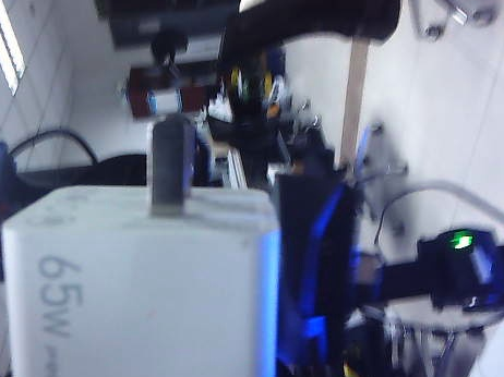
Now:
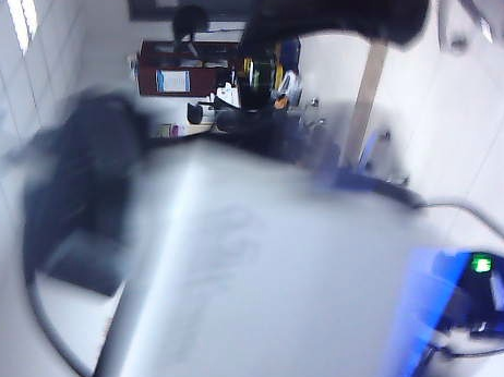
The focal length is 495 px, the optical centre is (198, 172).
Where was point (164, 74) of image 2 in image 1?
[155, 98]
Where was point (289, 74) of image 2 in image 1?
[277, 82]
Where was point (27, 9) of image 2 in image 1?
[12, 49]
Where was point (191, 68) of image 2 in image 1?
[180, 89]
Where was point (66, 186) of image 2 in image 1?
moved
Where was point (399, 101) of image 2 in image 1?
[387, 94]
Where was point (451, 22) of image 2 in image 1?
[422, 11]
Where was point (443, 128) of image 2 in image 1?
[432, 115]
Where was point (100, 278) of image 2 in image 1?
moved
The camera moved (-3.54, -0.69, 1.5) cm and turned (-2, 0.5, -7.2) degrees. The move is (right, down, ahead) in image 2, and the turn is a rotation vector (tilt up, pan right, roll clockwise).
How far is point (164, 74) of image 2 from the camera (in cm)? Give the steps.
In image 1: (155, 98)
Lens distortion: small
With the camera's turn undone = (155, 98) rotated by (2, -0.5, 7.2) degrees = (161, 75)
Shift in x = 161 - 164 = -3 px, too small to triangulate
Depth ≈ 560.3 cm
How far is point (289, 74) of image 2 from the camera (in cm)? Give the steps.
In image 1: (277, 82)
Lens distortion: small
With the camera's turn undone = (277, 82) rotated by (2, -0.5, 7.2) degrees = (285, 75)
Shift in x = 285 - 289 = -4 px, too small to triangulate
Depth ≈ 534.0 cm
